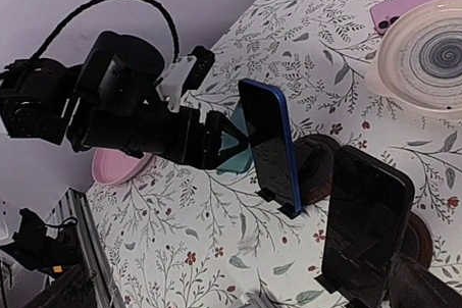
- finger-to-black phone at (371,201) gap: 16 cm.
